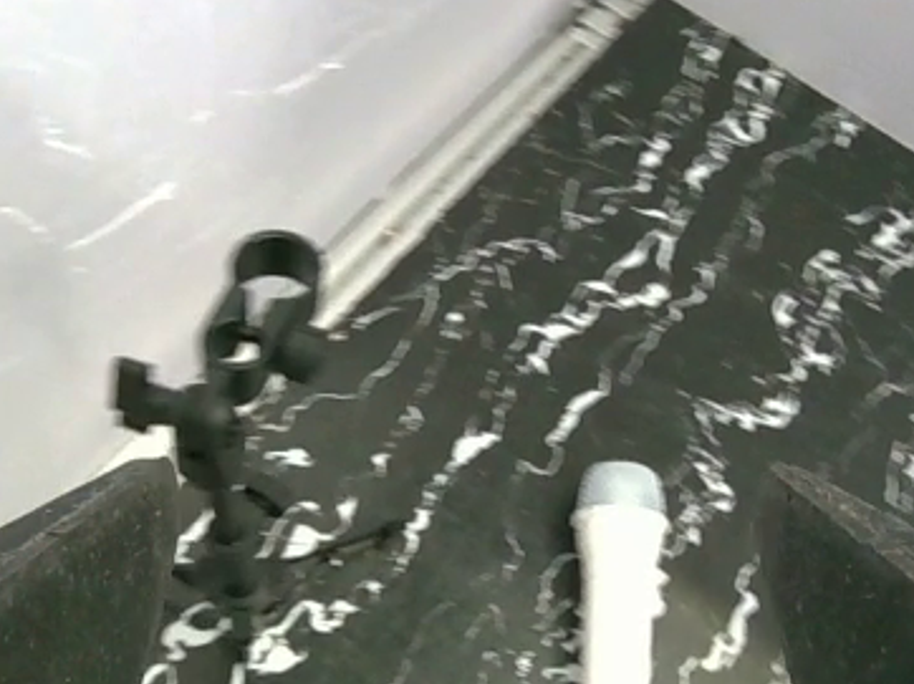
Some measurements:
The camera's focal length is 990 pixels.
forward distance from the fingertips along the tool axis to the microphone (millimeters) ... 189
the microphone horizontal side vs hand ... right
